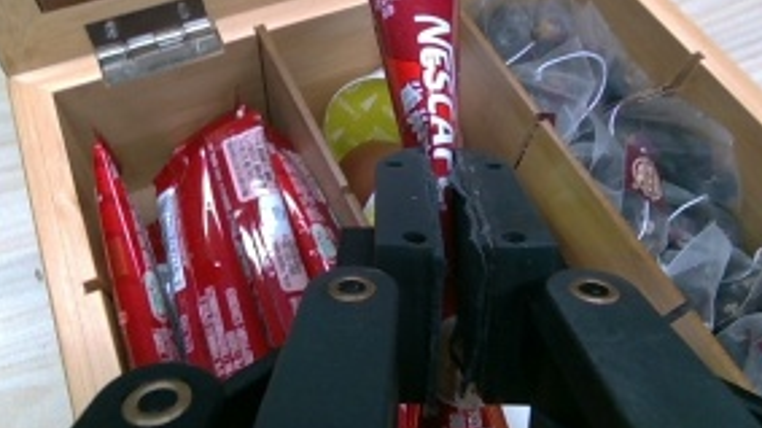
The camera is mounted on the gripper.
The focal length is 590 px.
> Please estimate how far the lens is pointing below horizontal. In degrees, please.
61
